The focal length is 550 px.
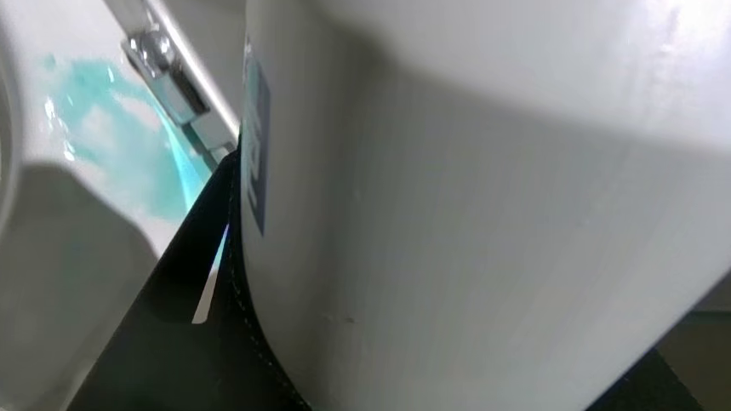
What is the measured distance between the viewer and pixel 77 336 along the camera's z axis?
289mm

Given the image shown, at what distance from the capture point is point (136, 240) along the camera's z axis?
308mm

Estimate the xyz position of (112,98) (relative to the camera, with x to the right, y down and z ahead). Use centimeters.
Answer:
(-14.8, -6.3, 30.4)

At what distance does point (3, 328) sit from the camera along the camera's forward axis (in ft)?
0.916

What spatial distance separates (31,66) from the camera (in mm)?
276

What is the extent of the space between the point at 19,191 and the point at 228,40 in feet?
0.467

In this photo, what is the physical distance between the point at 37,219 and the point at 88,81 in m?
0.083

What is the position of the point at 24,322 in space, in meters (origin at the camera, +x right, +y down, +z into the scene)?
(-0.187, 0.064, 0.282)

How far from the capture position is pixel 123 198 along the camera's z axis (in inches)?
12.02

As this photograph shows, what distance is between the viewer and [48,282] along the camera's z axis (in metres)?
0.285

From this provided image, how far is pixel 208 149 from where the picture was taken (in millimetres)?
329

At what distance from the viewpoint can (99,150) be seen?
0.298 m

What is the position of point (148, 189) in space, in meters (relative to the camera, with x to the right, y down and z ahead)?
(-0.130, -0.010, 0.315)

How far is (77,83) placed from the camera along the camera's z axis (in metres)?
0.291
